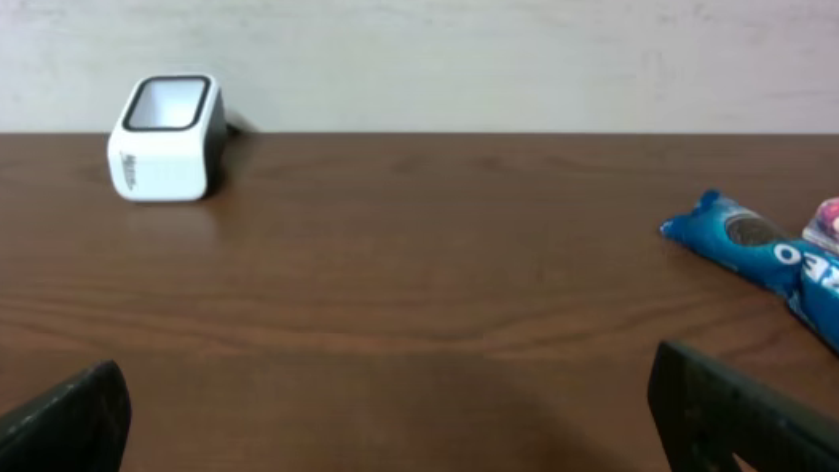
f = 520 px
(1) Distance from the jaw tips to the Oreo pack along the approach axis?
Solution: The axial distance from the jaws to the Oreo pack is 7.6 in.
(2) How far is the Oreo pack laterally from where the fingertips are?
Solution: The lateral shift required before the jaws line up with the Oreo pack is 11.0 in to the right.
